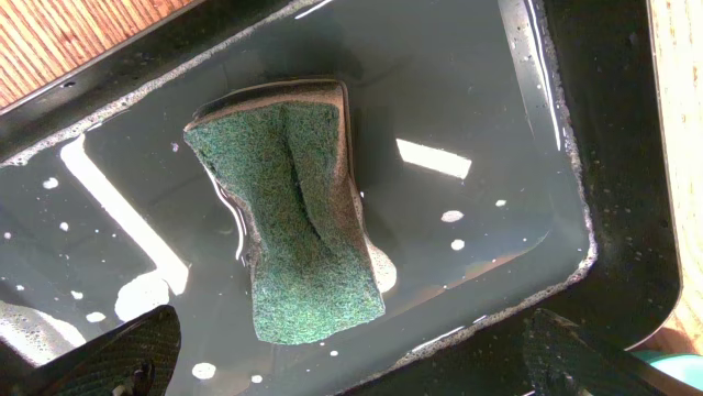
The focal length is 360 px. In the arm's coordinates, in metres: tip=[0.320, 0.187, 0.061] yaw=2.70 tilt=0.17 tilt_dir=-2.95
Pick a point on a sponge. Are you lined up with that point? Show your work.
Sponge: pixel (297, 209)
Going straight down, the gripper lands at: (338, 265)
Error right in the picture ≈ -0.013 m
Error up in the picture ≈ 0.021 m
Picture right, in the arm's axes = (cos(yaw), sin(yaw)) = (cos(2.70), sin(2.70)) = (-0.904, 0.427)
Picture up, in the arm's axes = (-sin(yaw), cos(yaw)) = (-0.427, -0.904)
Move = error right × picture right + error up × picture up = -0.013 × (-0.904, 0.427) + 0.021 × (-0.427, -0.904) = (0.003, -0.025) m
Target = tip + move = (0.320, 0.187) + (0.003, -0.025) = (0.323, 0.162) m
Length of the move = √(0.003² + (-0.025)²) = 0.025 m
Lined up (within 0.02 m)? 0.025 ≥ 0.02, so no
